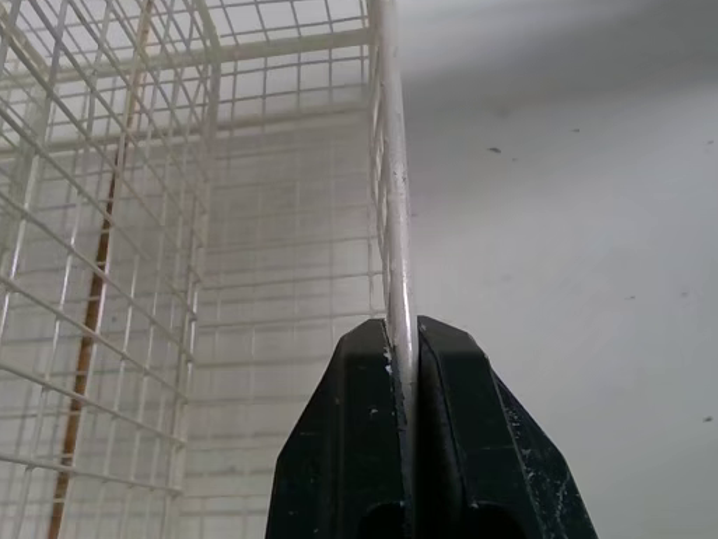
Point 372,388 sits 6.9 cm from the camera.
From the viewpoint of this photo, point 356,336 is 8.3 cm away.
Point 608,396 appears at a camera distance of 15.9 cm.
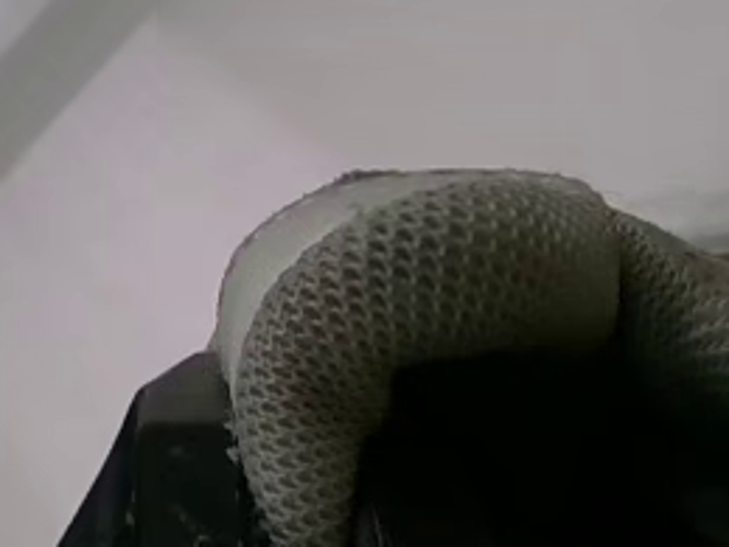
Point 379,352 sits 6.9 cm from the camera.
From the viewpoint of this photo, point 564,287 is 7.4 cm away.
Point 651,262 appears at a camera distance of 7.9 cm.
